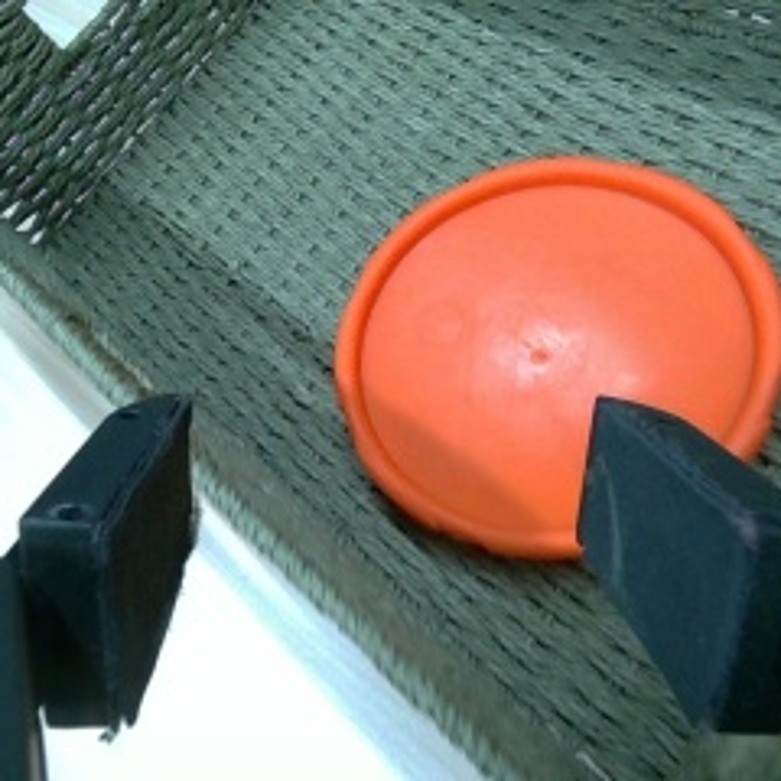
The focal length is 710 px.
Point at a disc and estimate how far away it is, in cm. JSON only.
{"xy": [541, 327], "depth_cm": 25.2}
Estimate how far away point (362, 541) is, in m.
0.267
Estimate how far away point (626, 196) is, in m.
0.257
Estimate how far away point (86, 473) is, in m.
0.078
